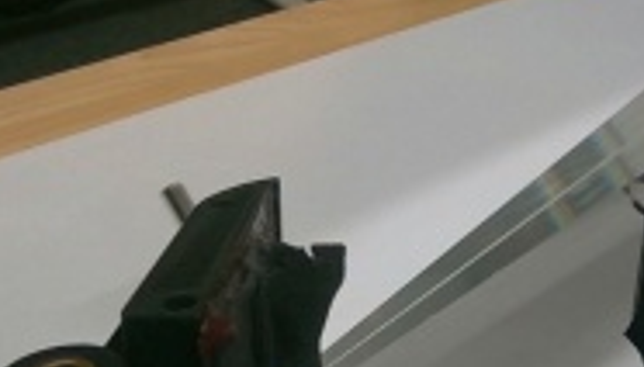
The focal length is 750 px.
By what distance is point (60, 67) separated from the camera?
5.310ft

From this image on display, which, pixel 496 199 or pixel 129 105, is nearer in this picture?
pixel 496 199

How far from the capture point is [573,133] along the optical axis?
0.31 meters

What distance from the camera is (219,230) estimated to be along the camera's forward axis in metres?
0.09

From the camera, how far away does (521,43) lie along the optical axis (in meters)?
0.38

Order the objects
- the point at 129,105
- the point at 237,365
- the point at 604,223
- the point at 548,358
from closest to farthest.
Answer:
the point at 237,365
the point at 548,358
the point at 604,223
the point at 129,105

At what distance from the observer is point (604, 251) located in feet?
0.83

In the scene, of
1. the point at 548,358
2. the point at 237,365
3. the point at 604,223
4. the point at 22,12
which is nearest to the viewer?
the point at 237,365

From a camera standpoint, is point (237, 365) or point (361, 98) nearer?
point (237, 365)

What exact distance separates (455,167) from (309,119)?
0.218ft

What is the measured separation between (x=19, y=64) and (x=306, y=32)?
137.1cm

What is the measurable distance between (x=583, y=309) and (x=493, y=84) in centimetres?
14.1

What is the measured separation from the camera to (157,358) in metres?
0.07

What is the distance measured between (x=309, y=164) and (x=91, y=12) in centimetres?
167.3

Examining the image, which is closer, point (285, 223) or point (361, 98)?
point (285, 223)

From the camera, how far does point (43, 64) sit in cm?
163.9

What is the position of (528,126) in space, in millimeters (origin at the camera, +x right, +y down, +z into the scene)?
(89, -24, 317)

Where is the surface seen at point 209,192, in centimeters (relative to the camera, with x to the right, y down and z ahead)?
(-4.0, 0.4, 28.0)

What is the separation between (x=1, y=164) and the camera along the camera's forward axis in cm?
29.4

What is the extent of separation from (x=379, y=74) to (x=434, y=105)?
0.03 metres

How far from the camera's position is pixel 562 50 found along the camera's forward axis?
372mm

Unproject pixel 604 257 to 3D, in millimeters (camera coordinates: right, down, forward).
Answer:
(98, 26, 251)

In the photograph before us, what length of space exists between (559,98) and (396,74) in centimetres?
7.5
